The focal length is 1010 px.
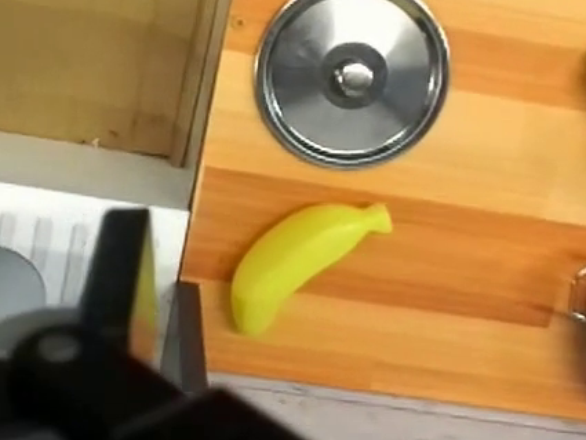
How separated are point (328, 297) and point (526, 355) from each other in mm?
115

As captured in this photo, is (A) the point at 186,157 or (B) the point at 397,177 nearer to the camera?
(B) the point at 397,177

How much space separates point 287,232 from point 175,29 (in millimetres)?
145

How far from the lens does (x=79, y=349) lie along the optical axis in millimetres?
111

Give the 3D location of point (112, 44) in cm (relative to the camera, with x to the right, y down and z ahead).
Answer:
(-10.4, -10.1, 57.3)

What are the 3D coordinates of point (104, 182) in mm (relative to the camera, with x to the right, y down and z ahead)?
(-99, -20, 526)

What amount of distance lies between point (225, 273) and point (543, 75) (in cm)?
19.2

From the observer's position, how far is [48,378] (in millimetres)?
105

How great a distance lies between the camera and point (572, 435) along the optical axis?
1.864 ft

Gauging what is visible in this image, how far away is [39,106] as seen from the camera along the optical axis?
580 mm

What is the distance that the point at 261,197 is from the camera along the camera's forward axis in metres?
0.515

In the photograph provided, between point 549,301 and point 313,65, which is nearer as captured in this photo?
point 313,65

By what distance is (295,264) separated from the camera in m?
0.505

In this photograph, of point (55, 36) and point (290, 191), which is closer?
point (290, 191)

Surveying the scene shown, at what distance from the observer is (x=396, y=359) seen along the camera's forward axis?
55.2 cm

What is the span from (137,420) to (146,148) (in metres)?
0.507

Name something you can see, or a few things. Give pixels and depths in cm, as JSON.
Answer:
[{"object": "metal lid", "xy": [352, 71], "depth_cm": 49.9}]

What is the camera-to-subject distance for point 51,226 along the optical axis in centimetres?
50.6
